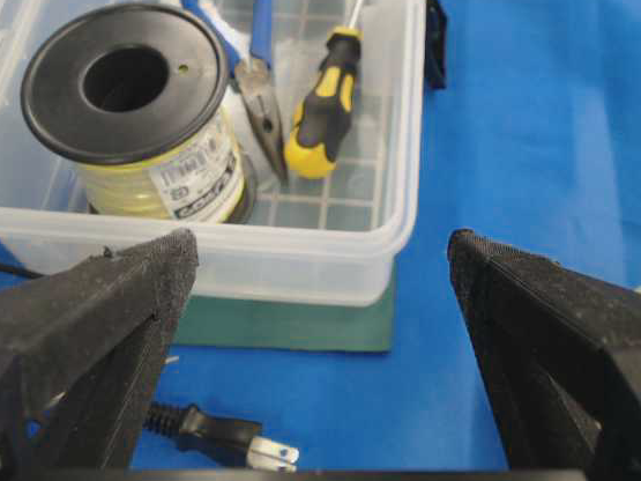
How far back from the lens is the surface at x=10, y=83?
Approx. 12.0 in.
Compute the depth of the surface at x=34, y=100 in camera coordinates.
Approx. 10.8 in.
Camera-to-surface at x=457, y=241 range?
Approx. 6.2 in.
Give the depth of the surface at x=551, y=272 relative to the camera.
Approx. 5.0 in.
